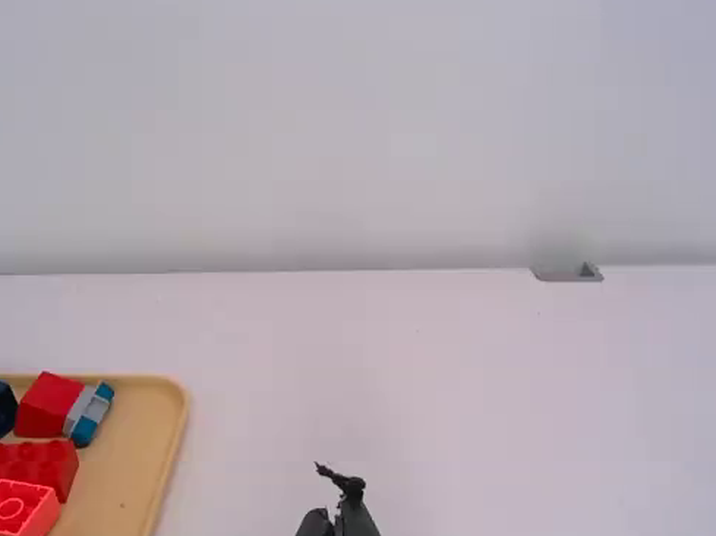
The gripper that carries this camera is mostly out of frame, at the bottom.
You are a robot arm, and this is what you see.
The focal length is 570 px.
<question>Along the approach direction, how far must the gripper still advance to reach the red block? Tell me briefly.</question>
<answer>Still 17.7 centimeters.</answer>
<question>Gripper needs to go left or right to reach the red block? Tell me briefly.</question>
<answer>From what I can see, left.</answer>
